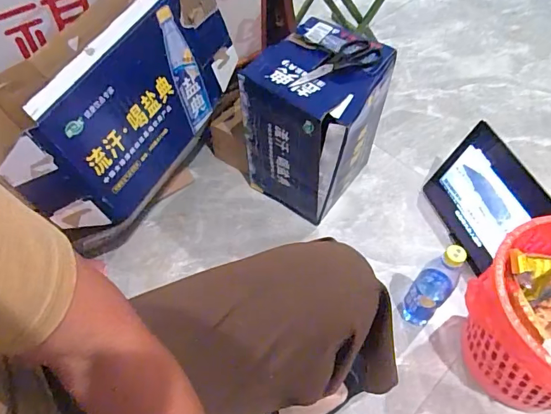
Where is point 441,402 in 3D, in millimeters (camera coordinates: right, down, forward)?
(299, 351, 779)

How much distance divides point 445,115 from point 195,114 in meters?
0.747

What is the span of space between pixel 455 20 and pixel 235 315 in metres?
1.605

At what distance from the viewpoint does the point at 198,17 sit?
835 millimetres

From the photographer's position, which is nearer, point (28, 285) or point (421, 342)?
point (28, 285)

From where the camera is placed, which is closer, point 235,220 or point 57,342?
point 57,342

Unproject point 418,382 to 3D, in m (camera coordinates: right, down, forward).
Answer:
(0.264, 0.324, 0.798)

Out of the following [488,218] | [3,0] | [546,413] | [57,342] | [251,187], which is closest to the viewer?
[57,342]

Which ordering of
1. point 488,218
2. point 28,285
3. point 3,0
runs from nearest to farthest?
1. point 28,285
2. point 3,0
3. point 488,218

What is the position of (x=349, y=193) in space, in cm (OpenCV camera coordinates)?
(18.0, -3.1, 104.7)

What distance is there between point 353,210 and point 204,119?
0.400m

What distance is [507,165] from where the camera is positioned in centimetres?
87.5

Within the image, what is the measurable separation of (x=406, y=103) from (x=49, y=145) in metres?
0.985

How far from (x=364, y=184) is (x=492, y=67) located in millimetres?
700

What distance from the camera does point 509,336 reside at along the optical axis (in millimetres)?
622

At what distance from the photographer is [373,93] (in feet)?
2.658

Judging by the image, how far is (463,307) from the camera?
2.811 ft

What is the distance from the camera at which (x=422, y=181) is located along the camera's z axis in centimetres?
109.7

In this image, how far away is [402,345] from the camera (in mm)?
837

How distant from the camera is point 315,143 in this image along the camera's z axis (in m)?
0.793

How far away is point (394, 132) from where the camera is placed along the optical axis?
119.0 cm

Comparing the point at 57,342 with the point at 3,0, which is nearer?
the point at 57,342

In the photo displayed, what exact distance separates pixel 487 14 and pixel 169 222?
1418 mm
